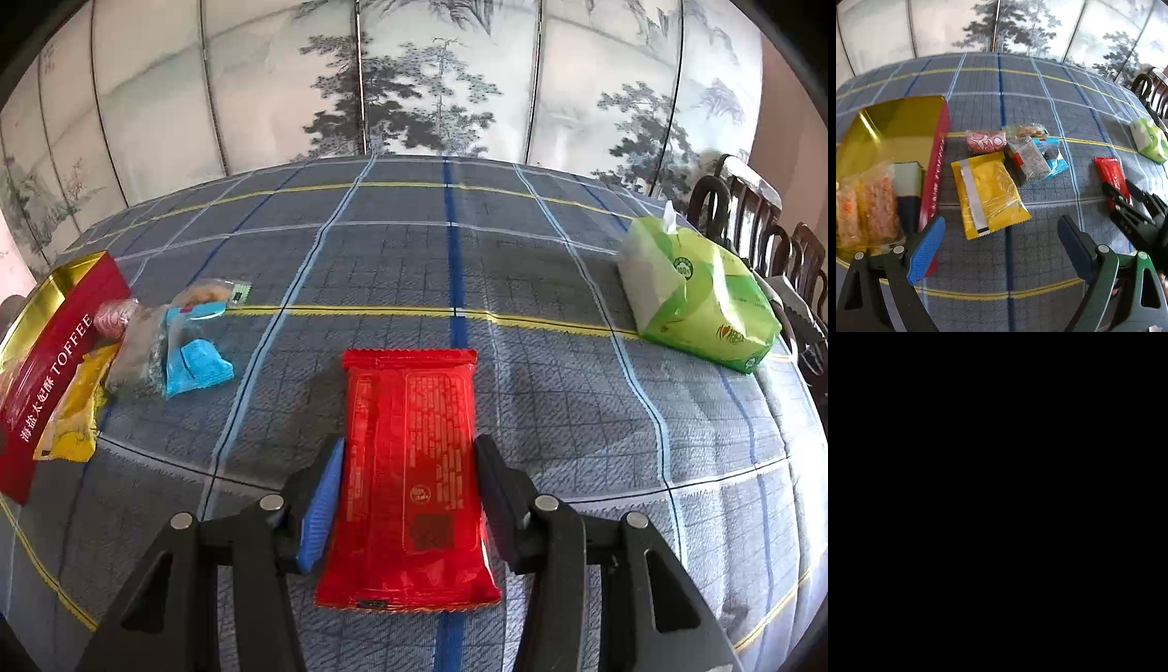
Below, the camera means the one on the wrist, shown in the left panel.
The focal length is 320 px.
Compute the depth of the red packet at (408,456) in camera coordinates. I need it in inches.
Estimated at 4.3 inches.
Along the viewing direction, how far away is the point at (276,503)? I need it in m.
Close to 0.073 metres.
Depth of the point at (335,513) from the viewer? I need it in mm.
Its depth is about 97 millimetres.
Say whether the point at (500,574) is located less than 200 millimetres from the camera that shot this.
Yes.
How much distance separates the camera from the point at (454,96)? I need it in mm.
Somewhere near 641 millimetres.
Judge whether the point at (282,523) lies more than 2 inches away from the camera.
Yes.
